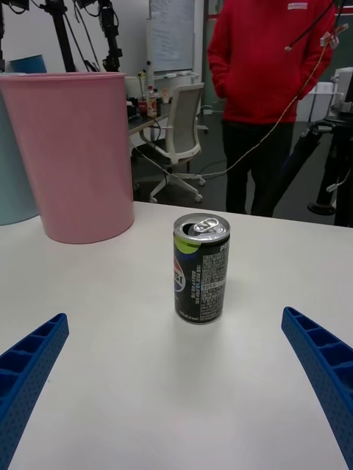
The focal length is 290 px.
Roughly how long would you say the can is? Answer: My estimate is 11.3 centimeters.
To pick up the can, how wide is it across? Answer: Best guess: 5.0 centimeters.
